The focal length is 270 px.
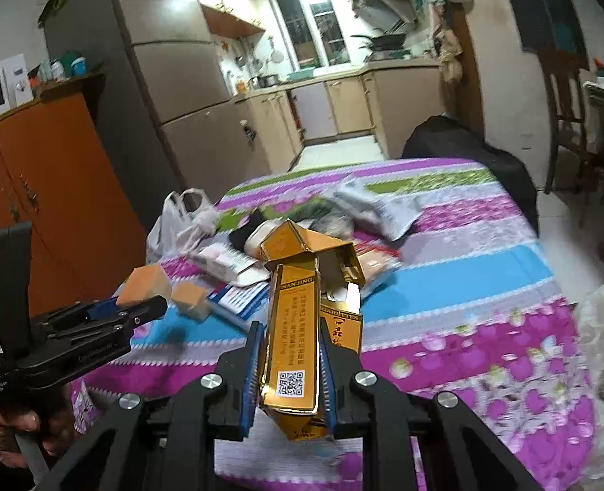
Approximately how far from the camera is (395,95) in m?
1.385

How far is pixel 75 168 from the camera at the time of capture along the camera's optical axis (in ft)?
2.167

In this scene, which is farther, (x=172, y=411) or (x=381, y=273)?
(x=381, y=273)

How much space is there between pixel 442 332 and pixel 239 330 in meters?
0.191

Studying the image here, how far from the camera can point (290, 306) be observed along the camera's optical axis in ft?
0.374

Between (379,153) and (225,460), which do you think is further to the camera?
(379,153)

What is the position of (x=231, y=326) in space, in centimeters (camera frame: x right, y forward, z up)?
(-7.3, 26.4, -8.3)

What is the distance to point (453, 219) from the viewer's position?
31.2 centimetres

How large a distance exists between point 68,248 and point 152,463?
0.918m

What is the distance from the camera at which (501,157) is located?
100.7 centimetres

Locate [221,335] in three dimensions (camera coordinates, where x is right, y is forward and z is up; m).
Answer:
(-0.082, 0.255, -0.091)

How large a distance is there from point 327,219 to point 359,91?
296.0cm

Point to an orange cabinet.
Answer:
(35, 202)

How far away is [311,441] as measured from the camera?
5.80 inches

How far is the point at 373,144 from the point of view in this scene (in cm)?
261.0

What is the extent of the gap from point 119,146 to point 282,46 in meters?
2.986

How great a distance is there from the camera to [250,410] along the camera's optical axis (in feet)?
0.224

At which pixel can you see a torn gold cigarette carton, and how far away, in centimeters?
(293, 326), 10.7 centimeters

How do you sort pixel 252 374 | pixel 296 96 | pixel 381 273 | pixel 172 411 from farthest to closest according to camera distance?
pixel 296 96
pixel 381 273
pixel 252 374
pixel 172 411
